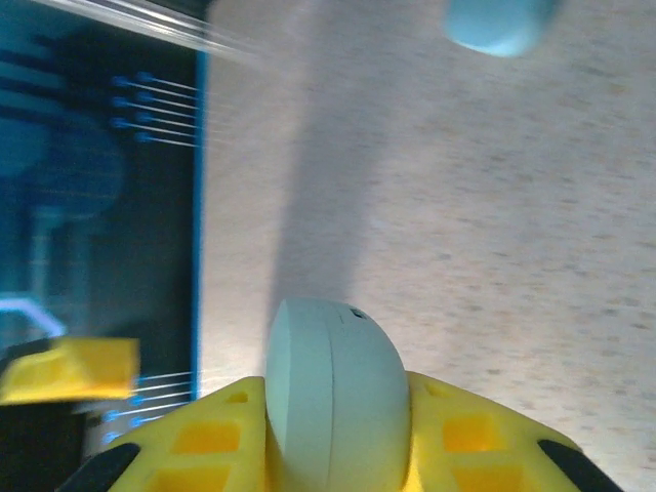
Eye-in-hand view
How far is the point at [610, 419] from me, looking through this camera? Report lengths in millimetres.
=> It's roughly 178 mm from the lens.
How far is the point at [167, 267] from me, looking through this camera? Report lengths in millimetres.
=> It's roughly 736 mm from the lens.
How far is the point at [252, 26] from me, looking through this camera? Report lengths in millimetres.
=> It's roughly 539 mm from the lens.
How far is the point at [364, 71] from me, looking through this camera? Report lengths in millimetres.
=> It's roughly 333 mm from the lens.
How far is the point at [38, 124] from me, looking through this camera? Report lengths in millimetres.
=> It's roughly 631 mm from the lens.
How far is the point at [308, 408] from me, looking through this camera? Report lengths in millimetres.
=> It's roughly 70 mm from the lens.
